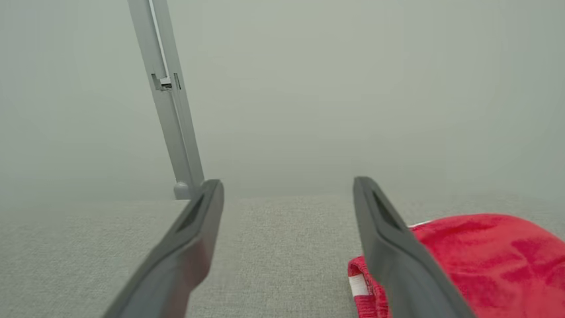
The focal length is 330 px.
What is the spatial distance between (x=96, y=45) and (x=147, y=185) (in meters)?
0.341

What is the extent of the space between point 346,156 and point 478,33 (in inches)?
13.32

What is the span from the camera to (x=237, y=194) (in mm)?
804

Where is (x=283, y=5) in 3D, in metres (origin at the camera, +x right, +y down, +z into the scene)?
(0.003, -0.288, 0.619)

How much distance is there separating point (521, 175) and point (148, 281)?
0.839 m

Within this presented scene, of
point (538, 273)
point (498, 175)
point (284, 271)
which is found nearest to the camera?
point (538, 273)

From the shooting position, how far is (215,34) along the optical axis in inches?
25.74

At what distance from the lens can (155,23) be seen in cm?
65.8

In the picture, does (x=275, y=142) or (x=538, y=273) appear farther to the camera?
(x=275, y=142)

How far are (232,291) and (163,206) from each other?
222 millimetres

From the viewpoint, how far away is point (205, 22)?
0.646 meters

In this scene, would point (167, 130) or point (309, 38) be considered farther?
point (167, 130)

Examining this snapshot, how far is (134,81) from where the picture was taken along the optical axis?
711 millimetres

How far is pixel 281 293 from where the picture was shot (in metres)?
0.301

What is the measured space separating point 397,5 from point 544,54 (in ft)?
0.954

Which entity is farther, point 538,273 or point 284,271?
point 284,271

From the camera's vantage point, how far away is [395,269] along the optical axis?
0.080 metres

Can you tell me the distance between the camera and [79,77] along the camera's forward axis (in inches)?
28.38

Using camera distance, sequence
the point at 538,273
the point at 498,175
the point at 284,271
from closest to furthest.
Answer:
the point at 538,273
the point at 284,271
the point at 498,175

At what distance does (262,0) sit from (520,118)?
0.560 meters

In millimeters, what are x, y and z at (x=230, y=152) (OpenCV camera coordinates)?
(-119, -15, 760)

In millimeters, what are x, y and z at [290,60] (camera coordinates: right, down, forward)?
(18, -196, 658)

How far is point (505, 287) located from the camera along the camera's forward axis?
205 millimetres
